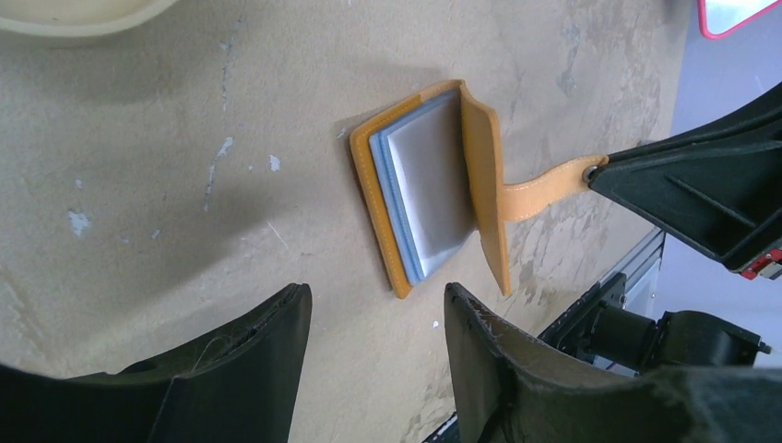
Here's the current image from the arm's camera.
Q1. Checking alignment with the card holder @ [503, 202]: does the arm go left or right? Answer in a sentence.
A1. In this image, the card holder @ [503, 202] sits on the gripper's right.

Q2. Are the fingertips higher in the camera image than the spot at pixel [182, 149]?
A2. No.

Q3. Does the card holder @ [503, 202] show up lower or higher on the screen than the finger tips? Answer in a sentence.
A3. The card holder @ [503, 202] is higher in the photo.

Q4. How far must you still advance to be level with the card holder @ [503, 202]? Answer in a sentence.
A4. The card holder @ [503, 202] lies ahead of the gripper tips, along the gripper axis, by 0.060 meters.

